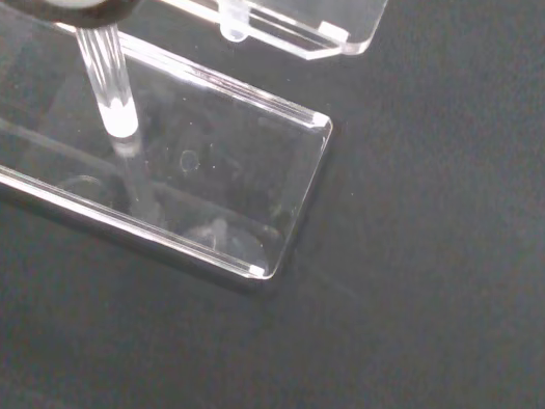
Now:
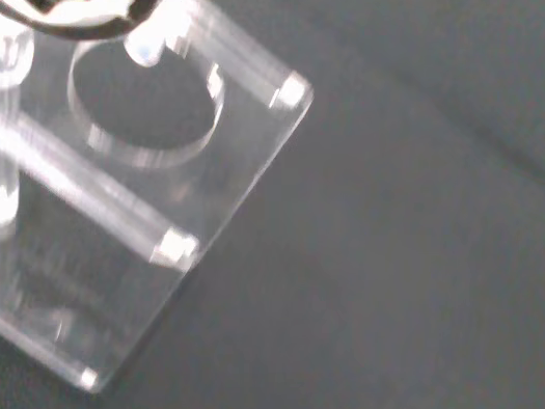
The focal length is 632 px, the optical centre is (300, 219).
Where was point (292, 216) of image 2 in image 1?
[436, 137]
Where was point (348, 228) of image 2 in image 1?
[508, 141]
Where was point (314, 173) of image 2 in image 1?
[456, 81]
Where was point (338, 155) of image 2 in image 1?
[485, 52]
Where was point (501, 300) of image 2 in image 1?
out of view
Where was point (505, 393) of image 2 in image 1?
out of view
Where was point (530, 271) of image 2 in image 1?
out of view
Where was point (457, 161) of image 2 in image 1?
out of view
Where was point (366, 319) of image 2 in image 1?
out of view
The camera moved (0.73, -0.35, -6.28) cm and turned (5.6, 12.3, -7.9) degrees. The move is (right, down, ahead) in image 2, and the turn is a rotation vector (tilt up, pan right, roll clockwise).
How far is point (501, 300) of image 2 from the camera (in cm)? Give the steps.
Same point in image 1: out of view, so can't triangulate
Estimated depth ≈ 47.2 cm
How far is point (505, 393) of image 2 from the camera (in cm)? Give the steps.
Same point in image 1: out of view, so can't triangulate
Estimated depth ≈ 44.3 cm
